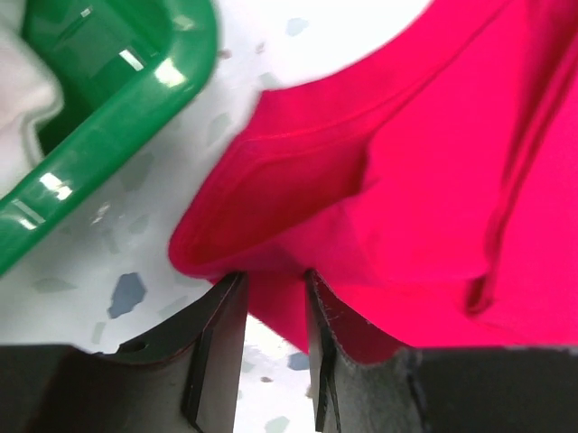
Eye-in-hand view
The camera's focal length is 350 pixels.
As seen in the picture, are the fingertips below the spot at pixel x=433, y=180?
Yes.

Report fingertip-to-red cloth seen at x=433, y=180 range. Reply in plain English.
About 8.6 centimeters.

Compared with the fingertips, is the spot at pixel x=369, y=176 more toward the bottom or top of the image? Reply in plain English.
The spot at pixel x=369, y=176 is nearer the top of the image than the fingertips.

